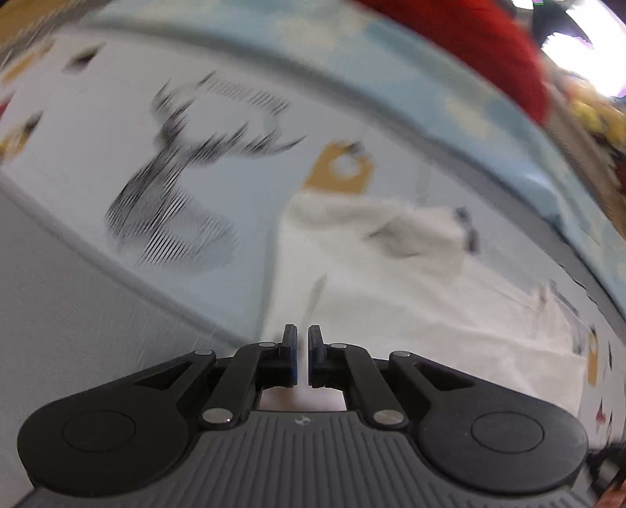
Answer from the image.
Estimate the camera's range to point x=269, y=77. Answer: roughly 342 millimeters
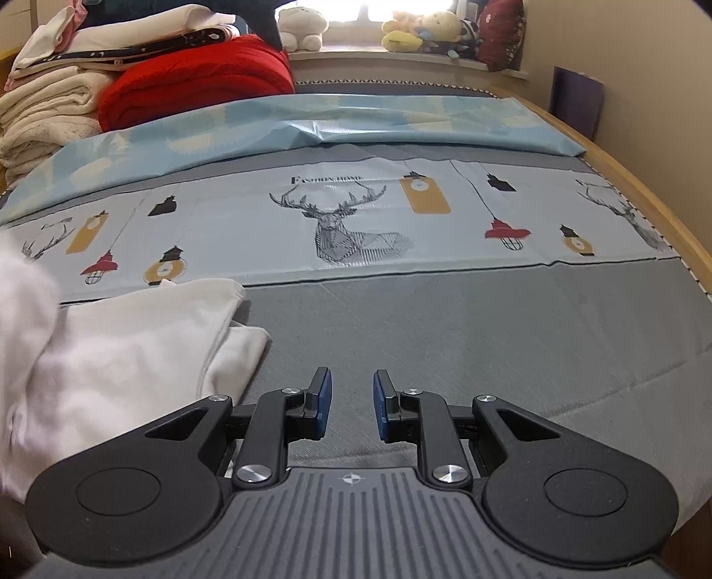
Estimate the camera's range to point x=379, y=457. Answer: roughly 240 millimeters
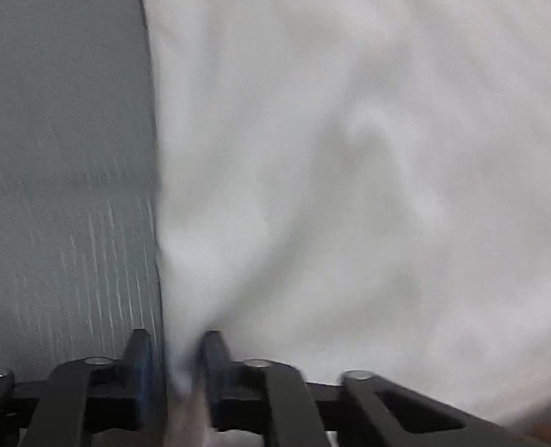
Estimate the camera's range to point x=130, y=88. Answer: roughly 193 millimeters
